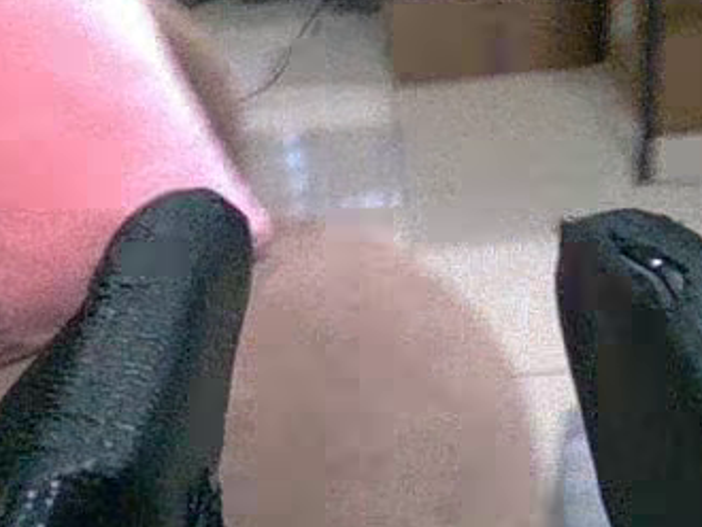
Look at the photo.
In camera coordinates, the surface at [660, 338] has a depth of 7.6 cm.
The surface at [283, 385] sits 56.4 cm from the camera.
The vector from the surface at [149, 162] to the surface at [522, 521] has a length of 34.6 cm.
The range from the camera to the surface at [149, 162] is 62.5 cm.
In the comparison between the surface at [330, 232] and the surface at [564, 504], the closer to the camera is the surface at [564, 504].
